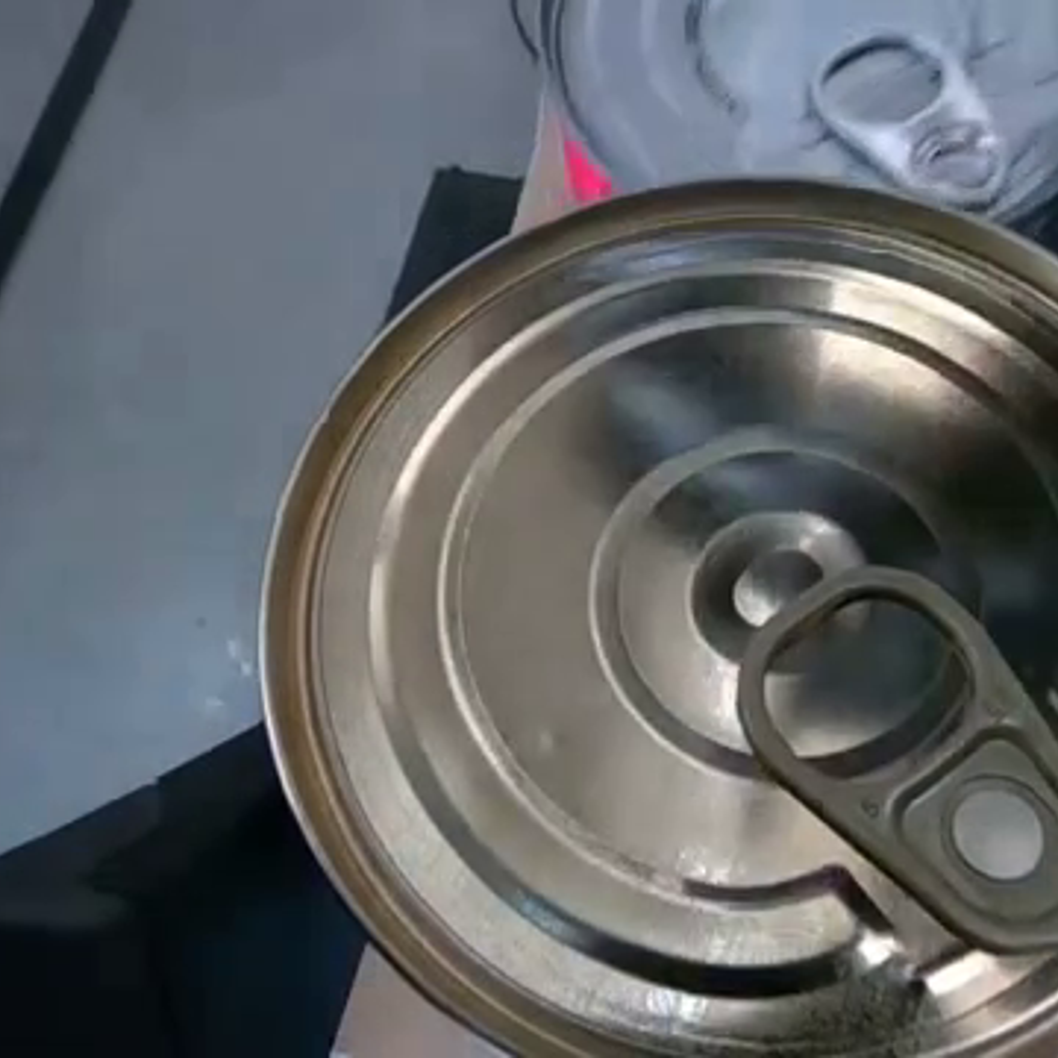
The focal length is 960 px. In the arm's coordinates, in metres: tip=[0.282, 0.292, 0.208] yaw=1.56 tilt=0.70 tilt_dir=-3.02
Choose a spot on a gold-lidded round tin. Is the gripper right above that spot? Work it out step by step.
Gold-lidded round tin: at (753, 398)
Where the gripper would land: (754, 704)
Error right in the picture: about 0.001 m
Error up in the picture: about 0.024 m
Picture right, in the arm's axes = (cos(yaw), sin(yaw)) = (cos(1.56), sin(1.56)) = (0.011, 1.000)
Picture up, in the arm's axes = (-sin(yaw), cos(yaw)) = (-1.000, 0.011)
Move = error right * picture right + error up * picture up = 0.001 * (0.011, 1.000) + 0.024 * (-1.000, 0.011) = (-0.024, 0.001) m
Goal = tip + move = (0.282, 0.292) + (-0.024, 0.001) = (0.258, 0.293) m
Distance to move = sqrt((-0.024)^2 + 0.001^2) = 0.024 m
Lined up (within 0.02 m)? 0.024 >= 0.02, so no
